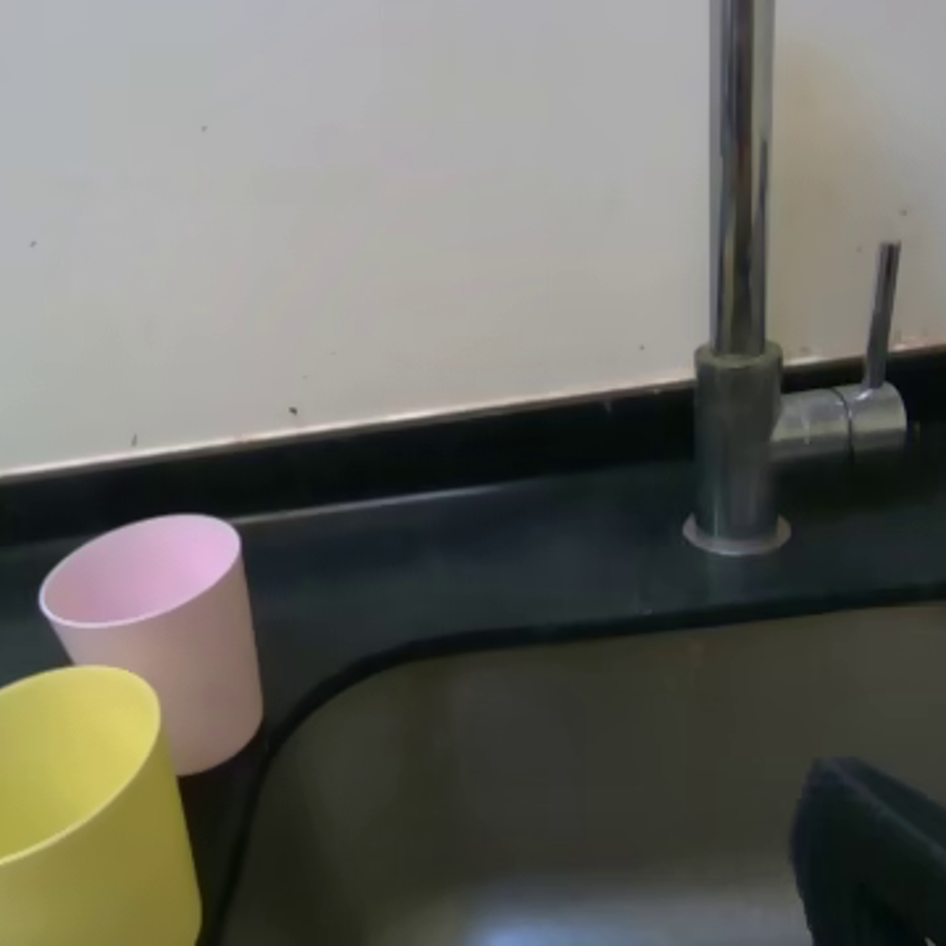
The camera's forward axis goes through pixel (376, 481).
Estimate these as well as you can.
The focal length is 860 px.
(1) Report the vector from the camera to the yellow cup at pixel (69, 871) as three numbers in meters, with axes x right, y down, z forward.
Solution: (-0.076, 0.096, 0.212)
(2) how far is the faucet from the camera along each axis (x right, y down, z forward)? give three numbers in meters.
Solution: (0.166, -0.022, 0.369)
